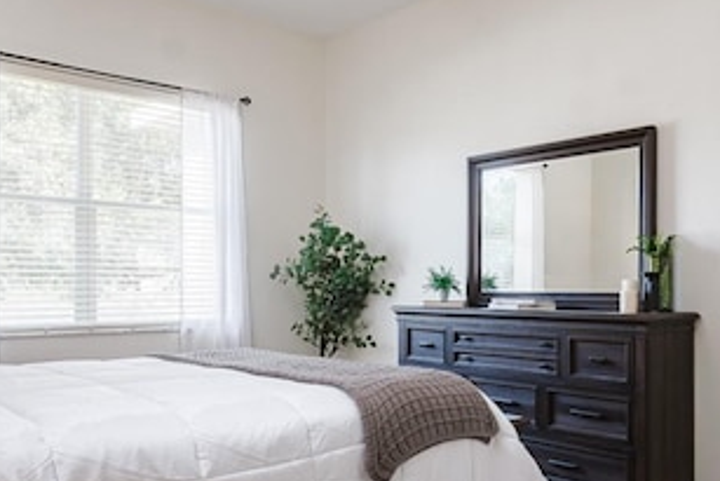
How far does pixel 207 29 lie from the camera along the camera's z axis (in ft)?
15.9

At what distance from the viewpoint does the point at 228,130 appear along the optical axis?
4833 millimetres

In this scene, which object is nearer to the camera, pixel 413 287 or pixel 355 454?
pixel 355 454

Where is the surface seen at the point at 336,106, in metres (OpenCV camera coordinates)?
(-0.15, -0.98, 5.39)

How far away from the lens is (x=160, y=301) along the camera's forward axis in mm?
4516

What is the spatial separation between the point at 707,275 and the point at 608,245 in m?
0.51

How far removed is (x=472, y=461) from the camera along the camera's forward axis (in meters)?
2.08

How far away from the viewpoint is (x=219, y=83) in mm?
4882

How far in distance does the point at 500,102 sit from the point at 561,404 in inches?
72.1

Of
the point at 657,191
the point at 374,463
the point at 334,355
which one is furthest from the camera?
the point at 334,355

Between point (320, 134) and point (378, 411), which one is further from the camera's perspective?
point (320, 134)

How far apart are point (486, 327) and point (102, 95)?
8.67 ft

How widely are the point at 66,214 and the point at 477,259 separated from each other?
2.36 metres

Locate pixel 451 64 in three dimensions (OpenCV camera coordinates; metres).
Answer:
(0.58, -1.08, 4.49)

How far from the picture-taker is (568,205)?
12.2 ft

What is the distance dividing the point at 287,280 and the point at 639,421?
9.30ft

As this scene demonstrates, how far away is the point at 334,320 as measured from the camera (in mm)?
4925

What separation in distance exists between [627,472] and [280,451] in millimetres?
1852

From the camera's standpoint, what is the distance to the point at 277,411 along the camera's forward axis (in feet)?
6.03

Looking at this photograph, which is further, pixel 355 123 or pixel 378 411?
pixel 355 123

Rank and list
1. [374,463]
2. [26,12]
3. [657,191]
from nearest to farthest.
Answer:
[374,463] → [657,191] → [26,12]

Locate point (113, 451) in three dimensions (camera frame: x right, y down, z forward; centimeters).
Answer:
(-51, 45, 153)

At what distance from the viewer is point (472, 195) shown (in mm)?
4228
